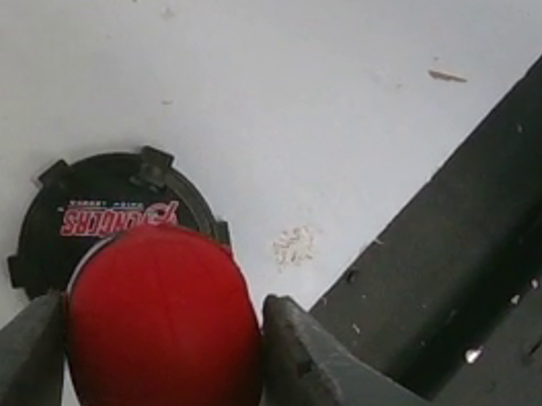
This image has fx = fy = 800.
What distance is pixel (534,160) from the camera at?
The camera depth at pixel (534,160) is 10.3 inches.

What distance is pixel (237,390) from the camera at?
The camera depth at pixel (237,390) is 5.1 inches.

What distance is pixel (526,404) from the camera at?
The camera depth at pixel (526,404) is 9.4 inches.

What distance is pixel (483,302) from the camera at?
The camera depth at pixel (483,302) is 9.6 inches.

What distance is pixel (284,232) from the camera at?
The camera depth at pixel (284,232) is 8.9 inches.

